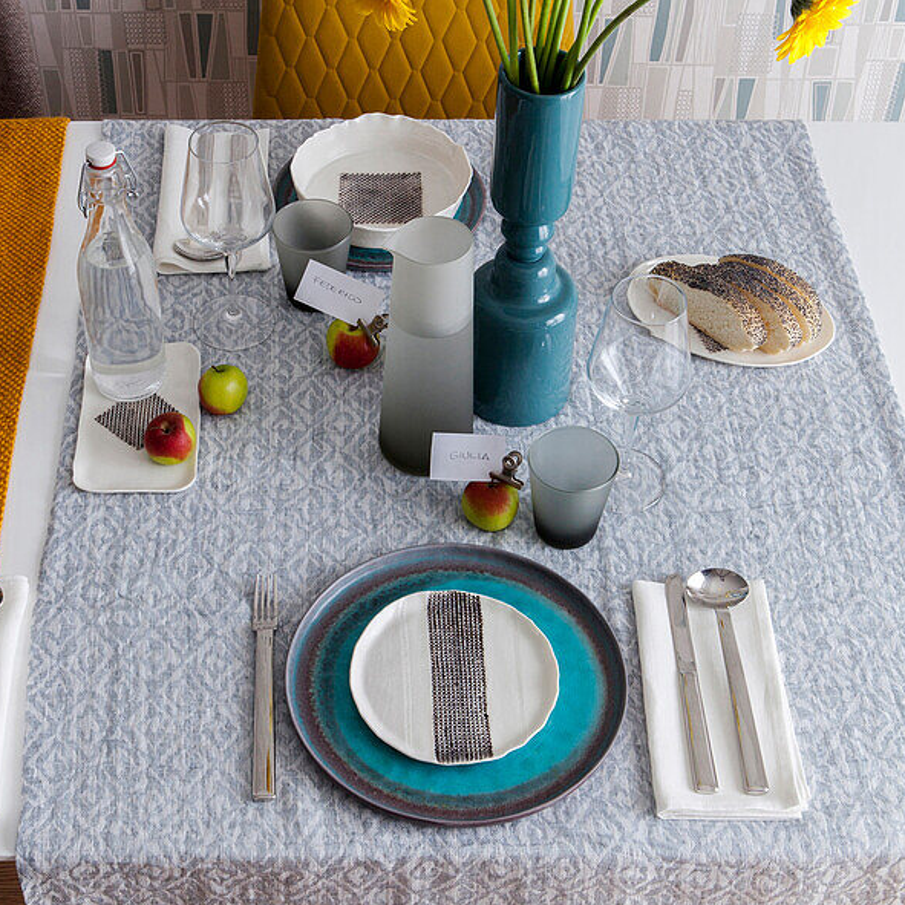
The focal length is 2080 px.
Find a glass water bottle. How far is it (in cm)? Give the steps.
Pixel: (118, 282)
Edges: (97, 140), (130, 400)
Span in the image = sqrt((130 - 97)^2 + (400 - 140)^2) = 262 px
True span ≈ 22.2 cm
Distance from the camera = focal length * true span / span in the image = 2080 * 22.2 / 262 = 176.2 cm
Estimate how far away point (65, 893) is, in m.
1.507
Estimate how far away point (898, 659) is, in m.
1.591
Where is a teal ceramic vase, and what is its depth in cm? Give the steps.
Pixel: (527, 262)
Edges: (516, 423), (538, 94)
Span in the image = sqrt((538 - 516)^2 + (423 - 94)^2) = 330 px
True span ≈ 27.3 cm
Distance from the camera = focal length * true span / span in the image = 2080 * 27.3 / 330 = 172.1 cm
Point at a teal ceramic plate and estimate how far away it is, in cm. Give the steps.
Pixel: (434, 780)
Edges: (287, 679), (624, 700)
Span in the image = sqrt((624 - 287)^2 + (700 - 679)^2) = 338 px
True span ≈ 25.5 cm
Distance from the camera = focal length * true span / span in the image = 2080 * 25.5 / 338 = 156.9 cm
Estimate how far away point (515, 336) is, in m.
1.713
